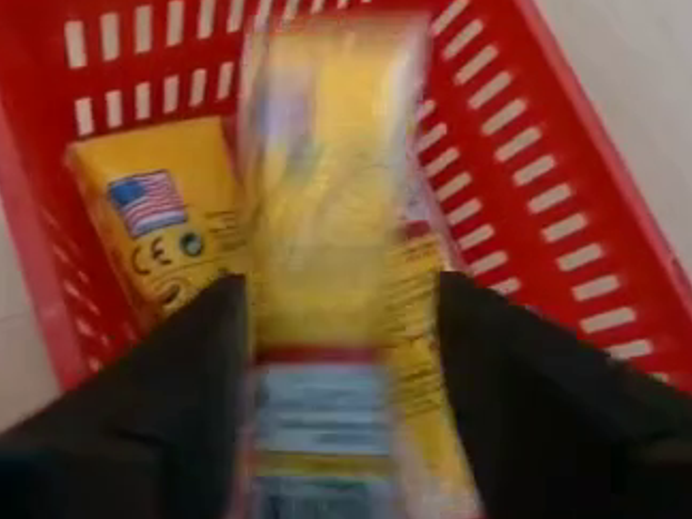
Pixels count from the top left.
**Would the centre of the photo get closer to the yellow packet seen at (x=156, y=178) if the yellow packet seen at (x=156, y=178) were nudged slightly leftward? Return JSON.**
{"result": "no"}

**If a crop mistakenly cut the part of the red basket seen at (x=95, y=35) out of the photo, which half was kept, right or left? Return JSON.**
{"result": "right"}

